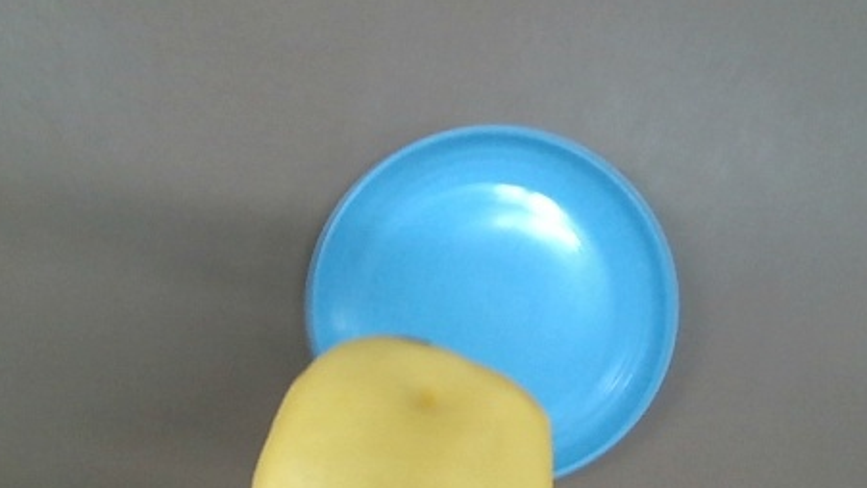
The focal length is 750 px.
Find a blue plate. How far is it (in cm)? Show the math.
Pixel: (496, 244)
Opposite edges: (345, 196), (670, 362)
Apparent span = sqrt((670 - 345)^2 + (362 - 196)^2) = 365 px
Real span: about 19.4 cm
Distance from the camera = focal length * real span / apparent span = 750 * 19.4 / 365 = 39.9 cm
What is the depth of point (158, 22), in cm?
41.3
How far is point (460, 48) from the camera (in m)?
0.40
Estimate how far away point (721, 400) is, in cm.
41.3
